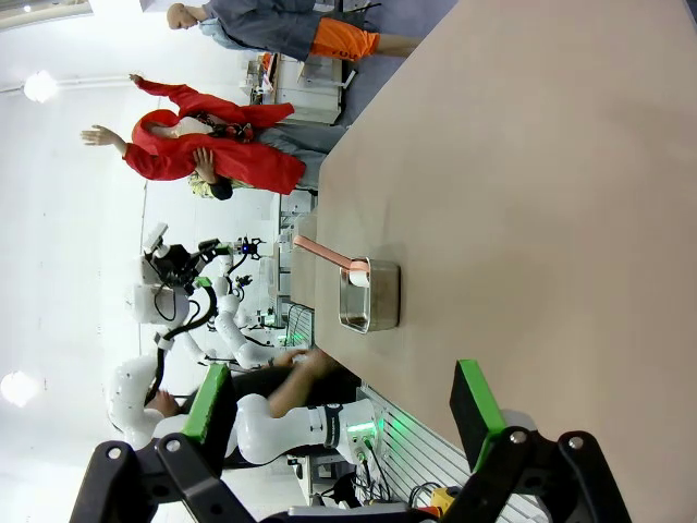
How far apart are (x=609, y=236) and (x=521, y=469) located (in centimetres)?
23.7

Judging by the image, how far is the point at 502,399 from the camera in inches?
14.72

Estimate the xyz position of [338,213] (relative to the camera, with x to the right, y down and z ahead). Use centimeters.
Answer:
(-3.0, -14.5, 102.3)

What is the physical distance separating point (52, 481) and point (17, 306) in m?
2.482

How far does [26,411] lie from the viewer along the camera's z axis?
3720 mm

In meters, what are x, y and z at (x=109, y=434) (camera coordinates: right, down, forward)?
(-3.184, 2.191, 4.239)

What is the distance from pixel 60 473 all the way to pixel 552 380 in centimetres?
611.0

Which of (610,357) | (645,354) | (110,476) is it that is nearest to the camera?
(110,476)

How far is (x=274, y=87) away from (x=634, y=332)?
4428 mm

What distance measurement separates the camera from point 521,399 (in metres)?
0.346

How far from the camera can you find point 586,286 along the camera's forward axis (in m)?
0.281

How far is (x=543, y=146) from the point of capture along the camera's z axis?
0.329 m

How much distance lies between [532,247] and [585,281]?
0.246 feet

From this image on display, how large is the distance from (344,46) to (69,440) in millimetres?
5507

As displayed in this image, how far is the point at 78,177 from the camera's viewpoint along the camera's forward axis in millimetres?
4038

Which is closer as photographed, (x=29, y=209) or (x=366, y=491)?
(x=366, y=491)

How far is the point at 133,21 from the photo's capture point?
3641mm

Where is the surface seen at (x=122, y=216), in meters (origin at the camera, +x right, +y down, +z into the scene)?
(-2.809, -0.649, 4.309)

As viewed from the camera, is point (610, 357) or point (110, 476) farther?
point (610, 357)

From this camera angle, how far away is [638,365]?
22.4 centimetres

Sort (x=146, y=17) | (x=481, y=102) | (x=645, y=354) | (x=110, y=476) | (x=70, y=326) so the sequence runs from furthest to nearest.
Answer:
(x=70, y=326)
(x=146, y=17)
(x=481, y=102)
(x=645, y=354)
(x=110, y=476)

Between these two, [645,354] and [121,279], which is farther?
[121,279]

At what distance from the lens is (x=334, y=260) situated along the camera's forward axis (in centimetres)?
67.9
